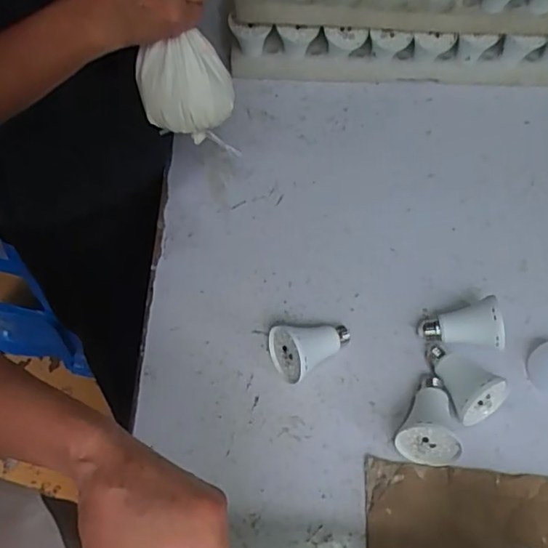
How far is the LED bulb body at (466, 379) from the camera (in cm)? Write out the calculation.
Edge pixels: (434, 342), (478, 422)
Actual size ≈ 10.2 cm
Apparent size = √((478 − 434)² + (422 − 342)²) = 91 px
Focal length ≈ 570 px
Distance from the camera = focal length × actual size ÷ apparent size = 570 × 10.2 ÷ 91 = 63.9 cm
